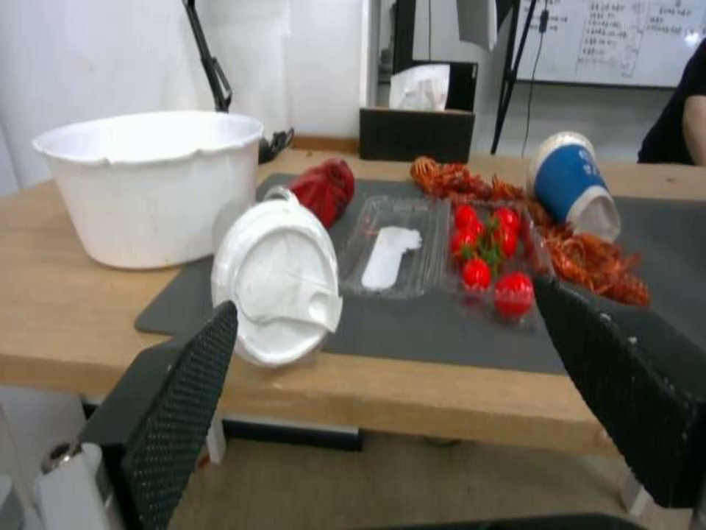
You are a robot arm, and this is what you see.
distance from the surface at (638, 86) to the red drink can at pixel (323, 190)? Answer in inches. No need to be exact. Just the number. 114
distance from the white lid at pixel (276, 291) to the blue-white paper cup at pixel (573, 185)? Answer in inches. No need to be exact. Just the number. 15
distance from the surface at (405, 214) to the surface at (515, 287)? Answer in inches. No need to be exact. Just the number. 8
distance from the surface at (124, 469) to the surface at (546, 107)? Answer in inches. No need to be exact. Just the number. 120
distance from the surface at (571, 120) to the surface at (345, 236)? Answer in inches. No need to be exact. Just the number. 110
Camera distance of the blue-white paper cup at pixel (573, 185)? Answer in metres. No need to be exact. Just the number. 0.42
